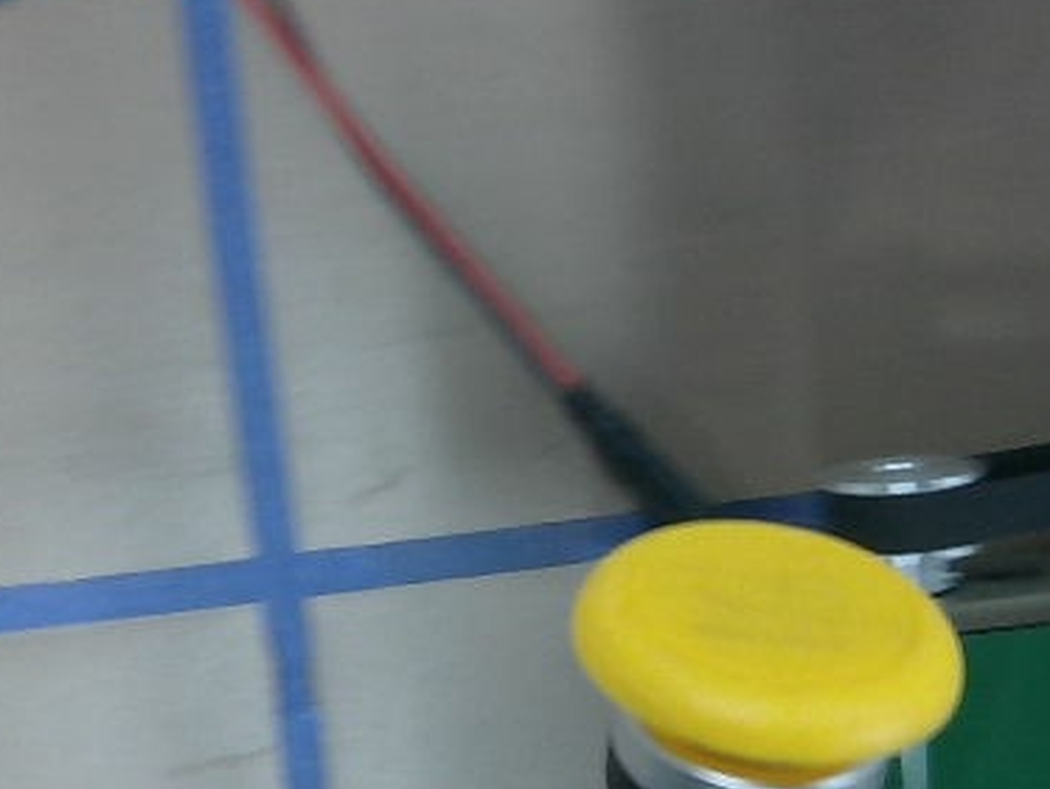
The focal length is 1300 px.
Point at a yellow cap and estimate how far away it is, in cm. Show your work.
Location: (784, 658)
Opposite edges: (577, 613), (960, 690)
Size in pixels = √((960 − 577)² + (690 − 613)²) = 391 px
Real size ≈ 4.0 cm
Depth = focal length × real size / size in pixels = 1300 × 4.0 / 391 = 13.3 cm
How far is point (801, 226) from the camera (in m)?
0.283
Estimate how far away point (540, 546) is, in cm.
28.9
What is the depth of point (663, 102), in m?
0.277
